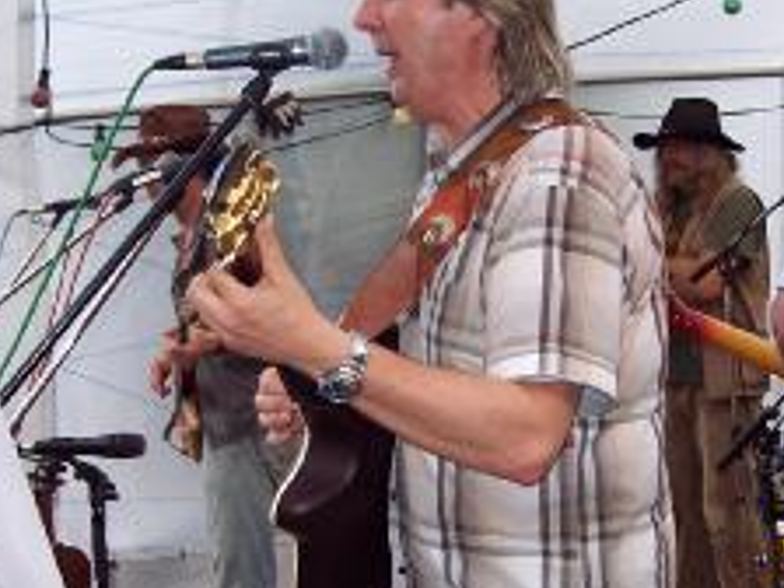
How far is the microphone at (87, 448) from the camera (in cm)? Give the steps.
Opposite edges: (29, 449), (147, 444)
True span across the view ≈ 21.7 cm
Apparent span = √((147 − 29)² + (449 − 444)²) = 118 px
Focal length ≈ 1970 px
Depth = focal length × true span ÷ apparent span = 1970 × 21.7 ÷ 118 = 362.3 cm
